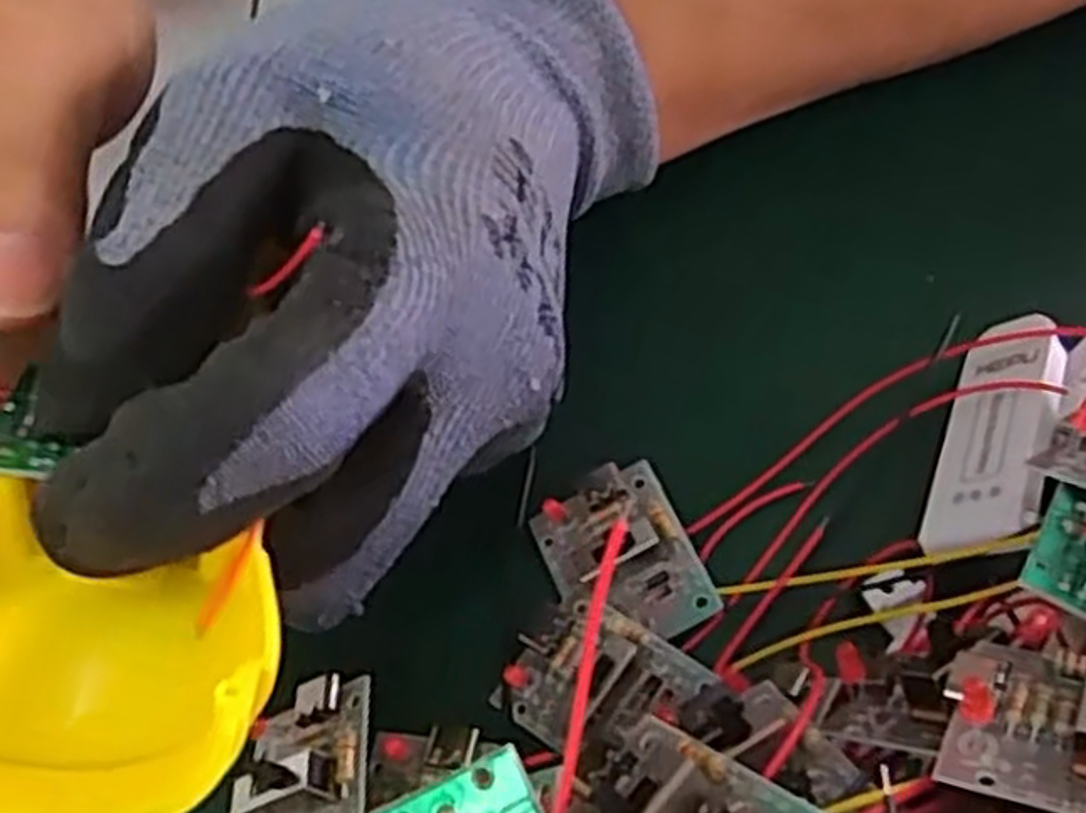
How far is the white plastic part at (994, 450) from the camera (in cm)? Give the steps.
Endpoints: (1030, 314), (969, 553)
Actual size ~ 4.7 cm
Apparent size = sqrt((1030 - 969)**2 + (553 - 314)**2) = 247 px
Focal length ~ 1170 px
Distance = focal length * actual size / apparent size = 1170 * 4.7 / 247 = 22.3 cm
